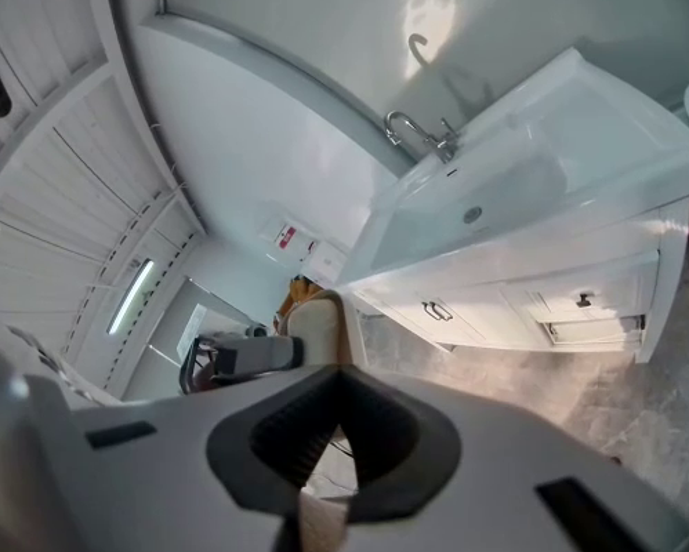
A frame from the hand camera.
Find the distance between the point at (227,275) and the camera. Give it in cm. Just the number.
384.8
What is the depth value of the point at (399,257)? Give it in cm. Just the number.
72.9
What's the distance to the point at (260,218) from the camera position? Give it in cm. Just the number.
159.0
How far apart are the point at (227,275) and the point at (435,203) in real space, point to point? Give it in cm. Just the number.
414.5
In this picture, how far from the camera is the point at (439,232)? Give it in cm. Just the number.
70.6
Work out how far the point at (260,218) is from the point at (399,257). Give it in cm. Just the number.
129.9
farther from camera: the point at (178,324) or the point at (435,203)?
point at (178,324)
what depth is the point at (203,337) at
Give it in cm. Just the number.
18.1
